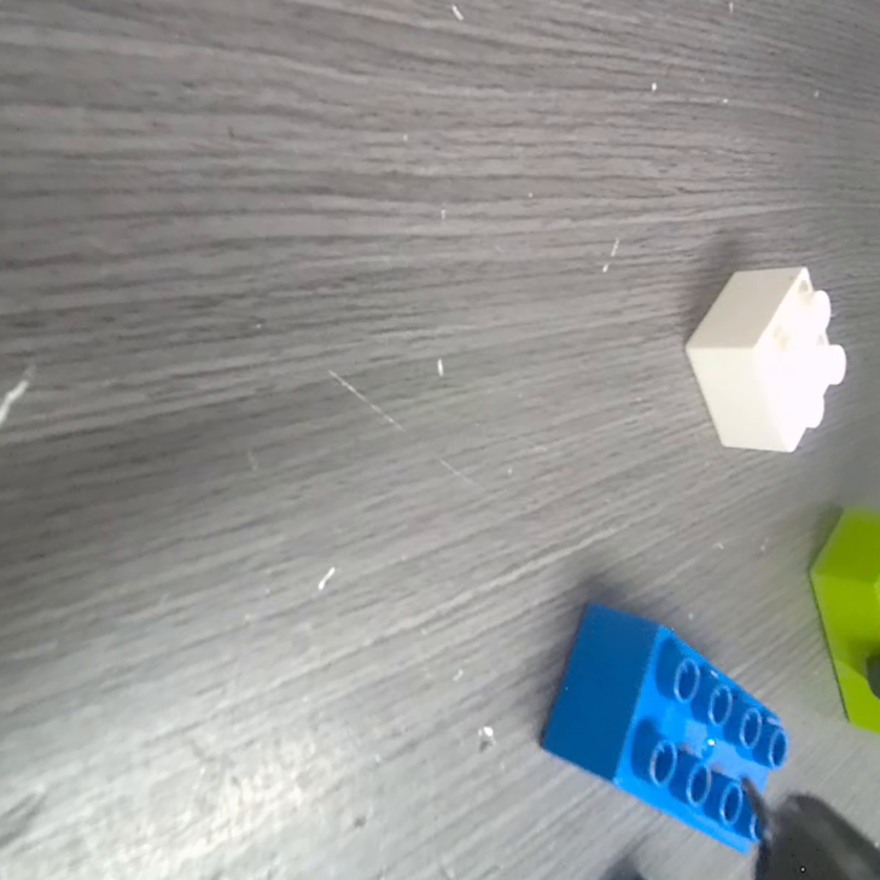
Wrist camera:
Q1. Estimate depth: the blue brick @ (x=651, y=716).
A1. Somewhere near 6.3 inches.

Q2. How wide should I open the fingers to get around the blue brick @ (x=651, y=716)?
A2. 1.2 inches

